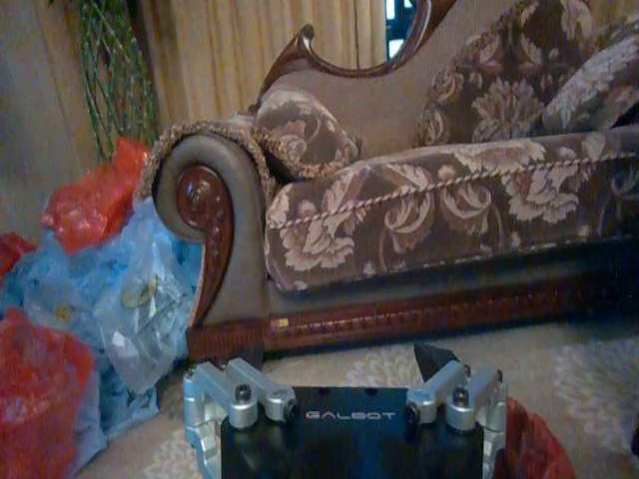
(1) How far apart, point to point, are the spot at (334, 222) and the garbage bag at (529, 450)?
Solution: 55.3 cm
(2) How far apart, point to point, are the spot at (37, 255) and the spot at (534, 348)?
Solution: 172.3 cm
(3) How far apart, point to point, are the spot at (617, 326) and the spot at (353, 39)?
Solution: 184.2 cm
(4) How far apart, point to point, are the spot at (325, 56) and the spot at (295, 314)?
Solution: 164.8 cm
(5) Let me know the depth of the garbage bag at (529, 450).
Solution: 46.8 cm
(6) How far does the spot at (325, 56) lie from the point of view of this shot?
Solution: 221.3 cm
